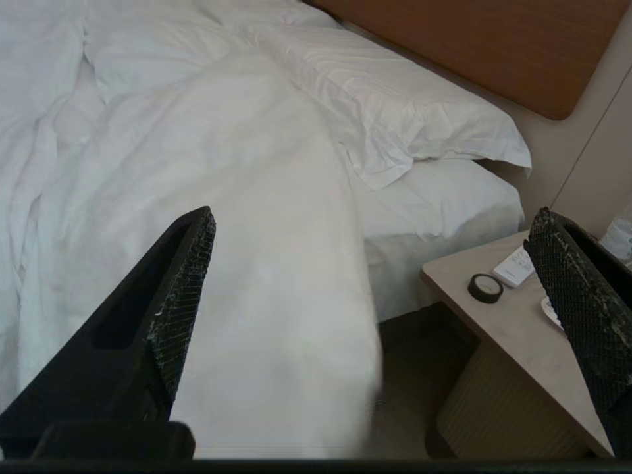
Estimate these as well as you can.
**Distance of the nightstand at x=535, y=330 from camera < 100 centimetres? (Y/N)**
Y

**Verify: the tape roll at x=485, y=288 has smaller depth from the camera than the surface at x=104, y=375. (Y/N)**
N

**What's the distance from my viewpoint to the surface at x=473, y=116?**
about 96.9 centimetres

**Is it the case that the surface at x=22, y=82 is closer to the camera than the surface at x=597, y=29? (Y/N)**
Y

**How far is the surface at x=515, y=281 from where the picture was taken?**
about 76.4 centimetres

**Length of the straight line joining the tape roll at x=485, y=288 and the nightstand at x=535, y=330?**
about 10.6 centimetres

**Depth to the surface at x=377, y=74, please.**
about 101.3 centimetres

